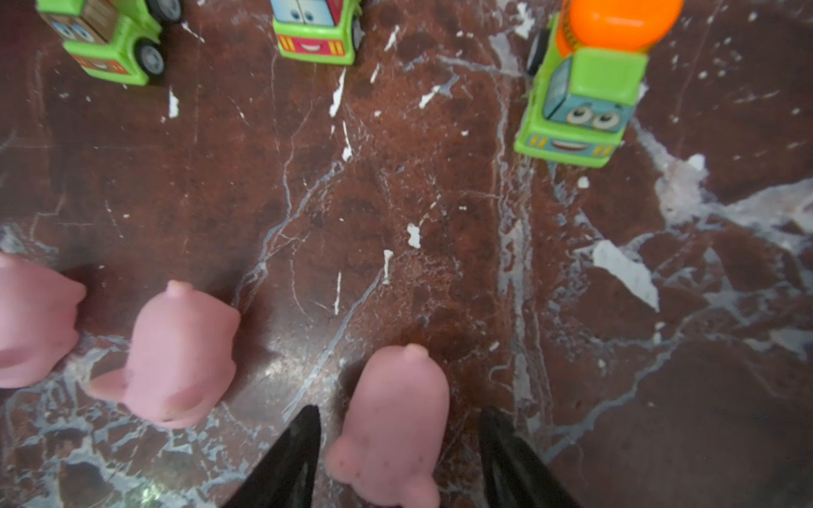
1. If the green car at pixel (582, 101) were pushed directly toward the centre of the photo, which way would it move in the image, right or left?
left
2. If you read the photo like a line of Hebrew text, does the green car come after or before the middle?
before
